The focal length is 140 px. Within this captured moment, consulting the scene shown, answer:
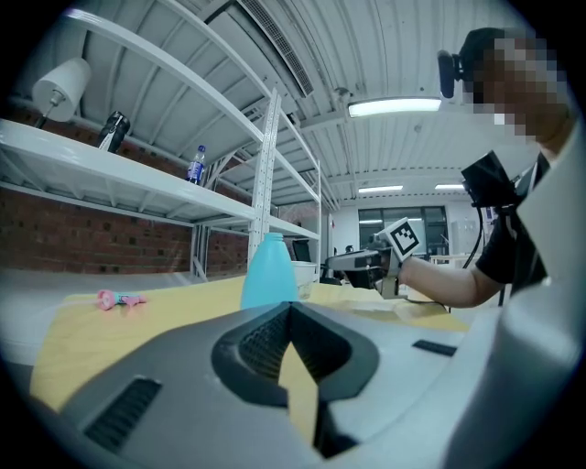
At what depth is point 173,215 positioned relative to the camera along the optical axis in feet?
1.993

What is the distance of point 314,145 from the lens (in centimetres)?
232.4

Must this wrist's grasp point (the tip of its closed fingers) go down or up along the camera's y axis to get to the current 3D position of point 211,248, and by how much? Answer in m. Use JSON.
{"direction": "down", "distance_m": 0.064}

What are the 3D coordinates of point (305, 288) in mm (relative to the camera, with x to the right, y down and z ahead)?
(32, 124, 306)

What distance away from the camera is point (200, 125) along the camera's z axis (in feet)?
1.657

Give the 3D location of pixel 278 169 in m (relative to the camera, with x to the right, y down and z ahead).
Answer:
(-0.089, -0.461, 0.925)

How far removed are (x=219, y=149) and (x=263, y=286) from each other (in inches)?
35.22

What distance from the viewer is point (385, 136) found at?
6.048 ft

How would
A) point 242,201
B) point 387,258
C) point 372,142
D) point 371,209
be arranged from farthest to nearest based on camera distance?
1. point 371,209
2. point 372,142
3. point 242,201
4. point 387,258

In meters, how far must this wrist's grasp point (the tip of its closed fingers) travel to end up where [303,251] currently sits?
1.814

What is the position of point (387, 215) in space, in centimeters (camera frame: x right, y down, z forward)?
(338.2, -64.8, 428.2)

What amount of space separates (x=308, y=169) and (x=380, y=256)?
1549 mm

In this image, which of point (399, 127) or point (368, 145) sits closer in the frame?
point (399, 127)

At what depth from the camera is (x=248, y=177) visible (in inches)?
41.00

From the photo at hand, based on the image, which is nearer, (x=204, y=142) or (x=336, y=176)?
(x=204, y=142)

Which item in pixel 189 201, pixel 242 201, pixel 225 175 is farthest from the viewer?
pixel 242 201

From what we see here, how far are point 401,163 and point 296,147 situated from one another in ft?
9.261

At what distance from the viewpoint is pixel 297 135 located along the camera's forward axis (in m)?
1.024

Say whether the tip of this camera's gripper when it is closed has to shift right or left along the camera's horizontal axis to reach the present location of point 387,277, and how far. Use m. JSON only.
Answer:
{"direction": "right", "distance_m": 0.175}

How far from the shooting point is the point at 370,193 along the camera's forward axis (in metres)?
4.147

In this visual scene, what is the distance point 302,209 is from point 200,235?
2121 mm

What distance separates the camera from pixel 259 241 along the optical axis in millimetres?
607

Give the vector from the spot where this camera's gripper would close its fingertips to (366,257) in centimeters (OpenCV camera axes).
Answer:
(13.1, -1.0, 12.6)

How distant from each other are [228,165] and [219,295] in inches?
51.62

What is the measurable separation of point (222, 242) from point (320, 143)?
237.9 centimetres

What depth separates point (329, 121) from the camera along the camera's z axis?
1609 mm

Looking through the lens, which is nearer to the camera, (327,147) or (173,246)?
(173,246)
